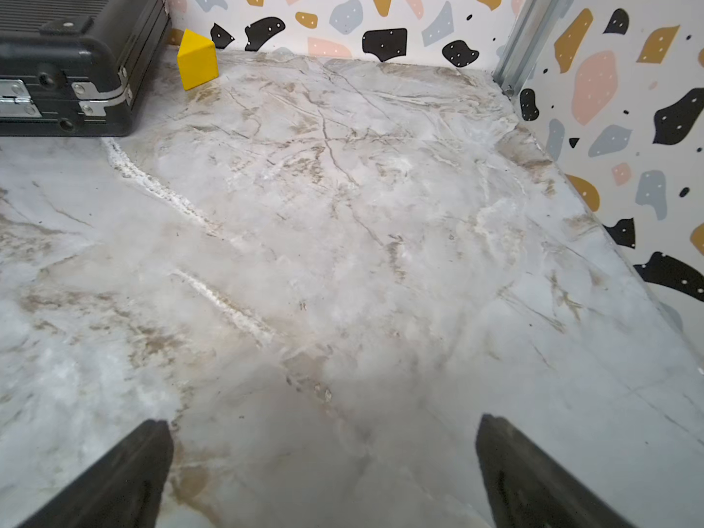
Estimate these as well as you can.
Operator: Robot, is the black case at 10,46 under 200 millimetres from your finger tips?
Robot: No
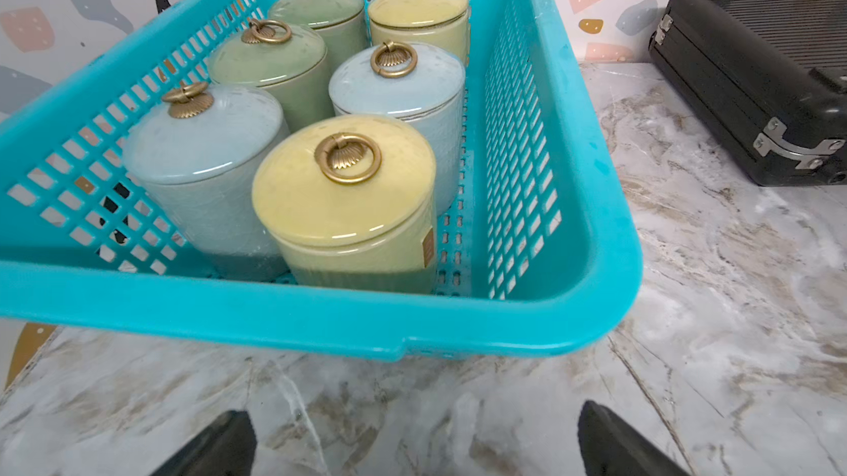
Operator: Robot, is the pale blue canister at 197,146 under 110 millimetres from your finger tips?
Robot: No
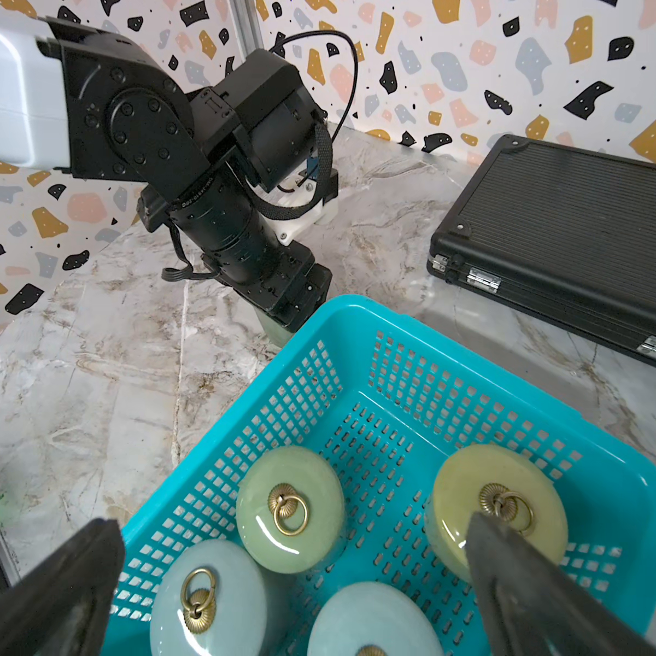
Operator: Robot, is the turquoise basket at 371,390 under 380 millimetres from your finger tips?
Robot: Yes
